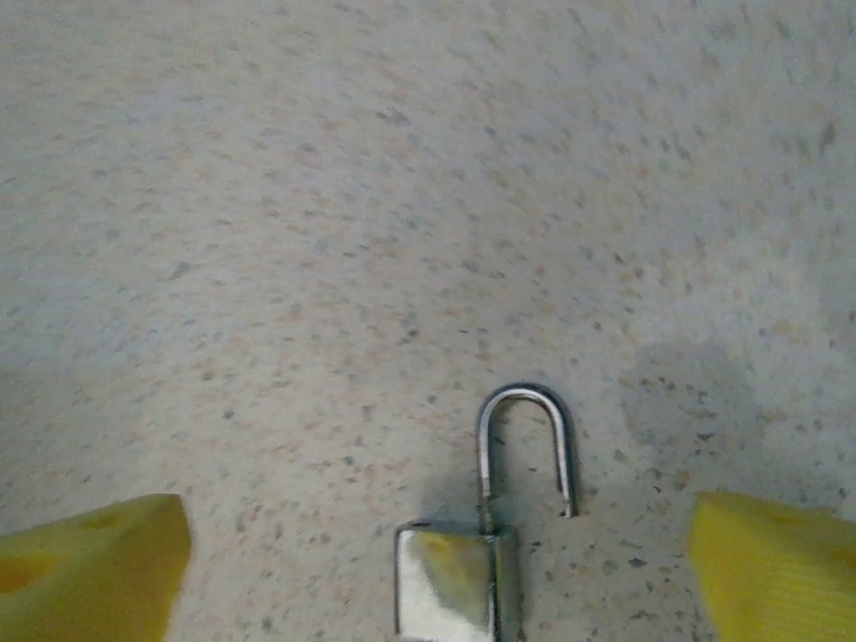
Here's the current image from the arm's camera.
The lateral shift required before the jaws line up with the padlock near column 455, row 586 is 0.5 centimeters right.
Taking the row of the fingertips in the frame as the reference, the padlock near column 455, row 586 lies below it.
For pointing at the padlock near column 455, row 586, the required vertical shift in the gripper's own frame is down.
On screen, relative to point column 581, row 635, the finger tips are higher.
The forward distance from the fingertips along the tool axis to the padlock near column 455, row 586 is 1.6 centimeters.
